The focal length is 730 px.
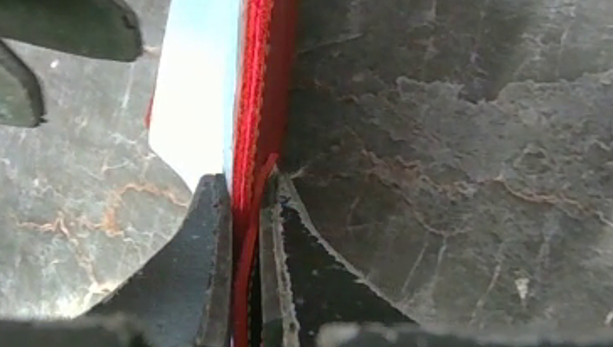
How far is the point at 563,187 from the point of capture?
15.6cm

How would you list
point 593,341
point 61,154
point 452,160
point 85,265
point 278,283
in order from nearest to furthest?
point 593,341 → point 278,283 → point 452,160 → point 85,265 → point 61,154

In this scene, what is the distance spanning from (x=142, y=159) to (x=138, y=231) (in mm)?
28

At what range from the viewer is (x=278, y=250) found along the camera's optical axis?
10.2 cm

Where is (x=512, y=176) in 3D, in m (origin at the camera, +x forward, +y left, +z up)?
(0.165, -0.045, 0.000)

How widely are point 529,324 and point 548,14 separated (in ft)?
0.220

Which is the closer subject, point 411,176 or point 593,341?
point 593,341

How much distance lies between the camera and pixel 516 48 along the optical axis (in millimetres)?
168

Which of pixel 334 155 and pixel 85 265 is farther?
pixel 85 265

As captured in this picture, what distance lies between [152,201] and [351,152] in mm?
100

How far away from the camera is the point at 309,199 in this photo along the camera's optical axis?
8.28 inches

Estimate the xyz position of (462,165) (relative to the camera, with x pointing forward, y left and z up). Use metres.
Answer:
(0.175, -0.036, 0.002)

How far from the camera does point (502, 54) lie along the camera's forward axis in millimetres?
170

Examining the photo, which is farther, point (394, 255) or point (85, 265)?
point (85, 265)

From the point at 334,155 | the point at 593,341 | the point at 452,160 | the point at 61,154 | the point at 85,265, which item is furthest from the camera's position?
the point at 61,154

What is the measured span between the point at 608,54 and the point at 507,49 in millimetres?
23

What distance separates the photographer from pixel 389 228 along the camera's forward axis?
18.8cm

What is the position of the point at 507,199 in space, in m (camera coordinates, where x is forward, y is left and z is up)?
(0.166, -0.044, -0.005)

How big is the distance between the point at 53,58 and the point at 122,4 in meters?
0.186

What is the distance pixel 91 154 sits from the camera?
0.312 m

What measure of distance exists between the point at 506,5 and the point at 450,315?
73mm

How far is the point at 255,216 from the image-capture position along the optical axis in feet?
0.396

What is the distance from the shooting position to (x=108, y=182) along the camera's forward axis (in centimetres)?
29.7
